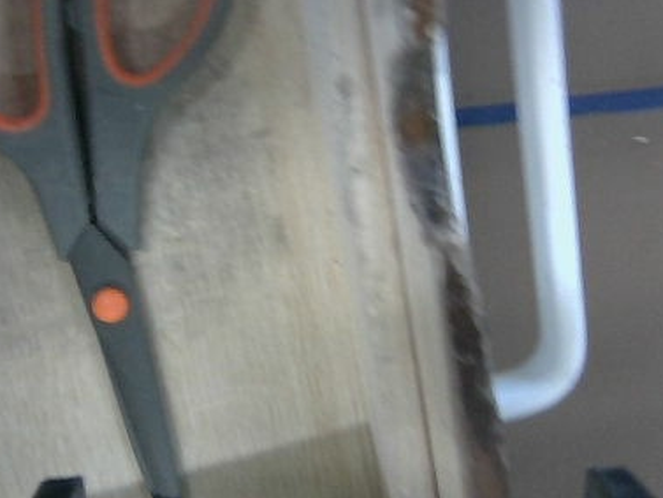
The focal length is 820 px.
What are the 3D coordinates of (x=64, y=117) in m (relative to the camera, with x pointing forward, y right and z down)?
(0.210, -0.071, -0.035)

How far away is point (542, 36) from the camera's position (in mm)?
198

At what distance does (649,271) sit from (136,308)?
0.833 feet

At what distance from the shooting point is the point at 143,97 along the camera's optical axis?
0.709 ft

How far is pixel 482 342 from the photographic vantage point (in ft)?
0.60

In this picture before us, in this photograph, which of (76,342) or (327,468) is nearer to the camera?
(76,342)

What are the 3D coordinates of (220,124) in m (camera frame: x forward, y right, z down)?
(0.226, -0.031, -0.035)

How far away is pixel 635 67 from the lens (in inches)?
14.15

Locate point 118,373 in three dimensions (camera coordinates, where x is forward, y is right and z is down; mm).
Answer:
(237, -62, 36)

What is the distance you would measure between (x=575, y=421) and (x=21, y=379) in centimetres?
27.0

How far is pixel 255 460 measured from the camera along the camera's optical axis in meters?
0.26

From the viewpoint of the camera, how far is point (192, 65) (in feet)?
0.72

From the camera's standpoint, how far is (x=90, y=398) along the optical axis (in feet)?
0.79

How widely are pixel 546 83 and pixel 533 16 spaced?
17 mm

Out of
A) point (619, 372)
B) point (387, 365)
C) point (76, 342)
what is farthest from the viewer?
point (619, 372)

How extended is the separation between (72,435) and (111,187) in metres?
0.08

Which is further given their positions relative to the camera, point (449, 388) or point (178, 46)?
point (178, 46)

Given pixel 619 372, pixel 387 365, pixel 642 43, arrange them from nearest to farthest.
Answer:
pixel 387 365 < pixel 642 43 < pixel 619 372

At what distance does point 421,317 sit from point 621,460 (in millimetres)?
261

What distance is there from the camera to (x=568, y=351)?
0.731ft

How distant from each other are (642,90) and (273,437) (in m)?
0.23

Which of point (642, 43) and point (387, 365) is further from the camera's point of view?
point (642, 43)

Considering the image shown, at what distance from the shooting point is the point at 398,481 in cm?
23.2
